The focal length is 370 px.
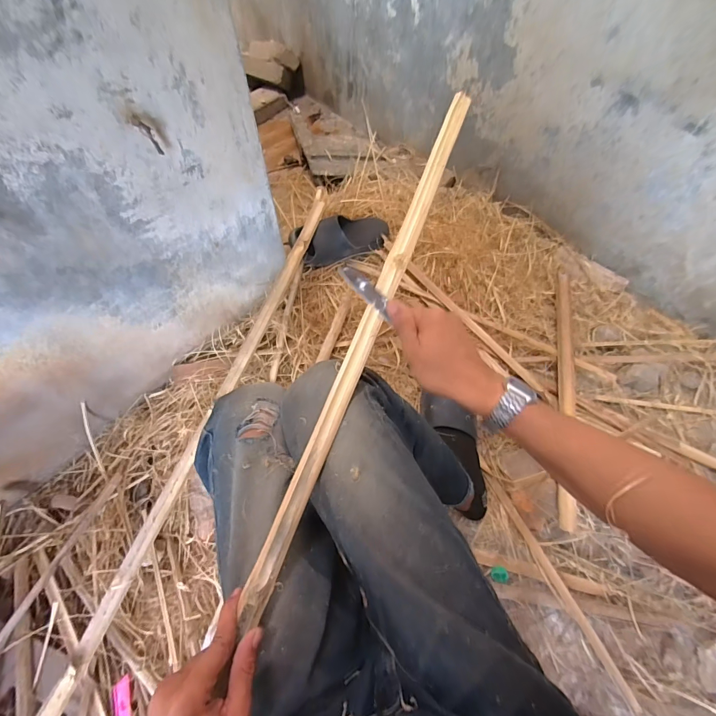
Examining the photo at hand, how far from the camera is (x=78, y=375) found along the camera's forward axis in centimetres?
72.1

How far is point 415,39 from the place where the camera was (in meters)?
1.077

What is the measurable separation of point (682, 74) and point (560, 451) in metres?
0.891

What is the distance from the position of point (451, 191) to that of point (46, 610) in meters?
1.483

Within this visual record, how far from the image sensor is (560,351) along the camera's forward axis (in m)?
0.889

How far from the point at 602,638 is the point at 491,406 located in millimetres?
663

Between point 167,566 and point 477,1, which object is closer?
point 167,566

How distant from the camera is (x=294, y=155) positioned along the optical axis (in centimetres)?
132.8

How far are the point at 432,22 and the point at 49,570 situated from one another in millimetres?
1595

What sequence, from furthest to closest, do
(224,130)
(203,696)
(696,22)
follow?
1. (696,22)
2. (224,130)
3. (203,696)

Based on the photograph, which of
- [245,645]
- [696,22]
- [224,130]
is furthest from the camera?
[696,22]

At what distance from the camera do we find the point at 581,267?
106.0 cm

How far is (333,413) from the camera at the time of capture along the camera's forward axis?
1.302 feet

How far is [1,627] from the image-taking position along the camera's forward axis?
2.258 feet

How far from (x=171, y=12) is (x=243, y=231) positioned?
1.172ft

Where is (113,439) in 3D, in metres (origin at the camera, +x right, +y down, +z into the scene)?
(-0.570, 0.190, 0.855)

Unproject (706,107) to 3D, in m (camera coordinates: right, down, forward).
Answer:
(0.698, -0.501, 0.739)

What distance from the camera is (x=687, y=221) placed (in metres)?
0.869

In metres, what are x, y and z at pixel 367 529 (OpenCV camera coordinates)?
(0.010, 0.172, 0.369)

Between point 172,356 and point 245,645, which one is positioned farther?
point 172,356

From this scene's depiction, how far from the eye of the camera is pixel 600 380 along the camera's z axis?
3.013 ft

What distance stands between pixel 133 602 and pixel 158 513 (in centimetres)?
19.2

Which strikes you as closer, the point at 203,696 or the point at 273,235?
the point at 203,696
